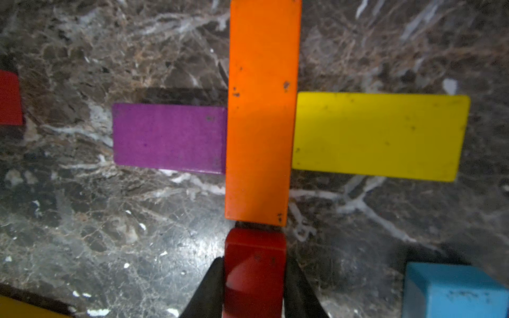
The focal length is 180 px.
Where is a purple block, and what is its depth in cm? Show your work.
Pixel: (174, 137)
Endpoints: (167, 168), (170, 105)
Span in the image = sqrt((170 - 167)**2 + (168 - 105)**2) = 63 px
Physical span ~ 2.8 cm
Depth = focal length * physical span / span in the image = 180 * 2.8 / 63 = 8.0 cm
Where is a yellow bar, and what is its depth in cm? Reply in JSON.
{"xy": [389, 135], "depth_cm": 6.9}
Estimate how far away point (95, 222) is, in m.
0.12
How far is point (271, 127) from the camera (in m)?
0.07
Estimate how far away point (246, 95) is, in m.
0.08
